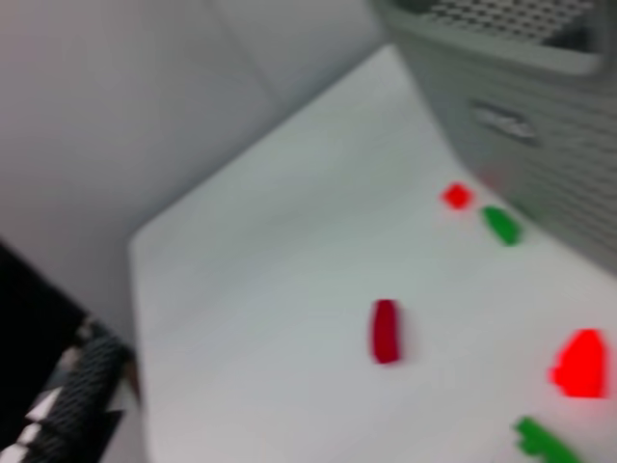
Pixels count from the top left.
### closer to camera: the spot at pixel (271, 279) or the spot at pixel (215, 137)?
the spot at pixel (271, 279)

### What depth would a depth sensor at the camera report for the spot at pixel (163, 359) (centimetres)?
52.6 cm

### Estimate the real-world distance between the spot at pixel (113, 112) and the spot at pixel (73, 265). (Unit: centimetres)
22.6 cm

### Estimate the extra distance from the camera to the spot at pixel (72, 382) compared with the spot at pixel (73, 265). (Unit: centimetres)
14.8 cm

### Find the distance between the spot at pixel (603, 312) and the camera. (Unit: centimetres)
32.3 cm

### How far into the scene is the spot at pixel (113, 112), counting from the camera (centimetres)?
71.8 cm

